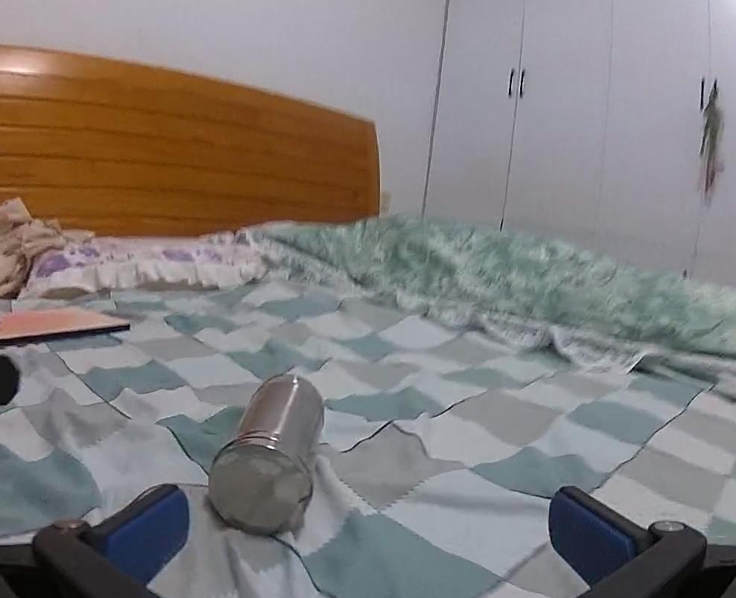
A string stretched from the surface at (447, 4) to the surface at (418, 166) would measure 88cm.
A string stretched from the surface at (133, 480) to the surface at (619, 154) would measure 214cm.
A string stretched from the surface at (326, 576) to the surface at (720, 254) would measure 201cm.
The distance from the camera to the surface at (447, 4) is 247cm.
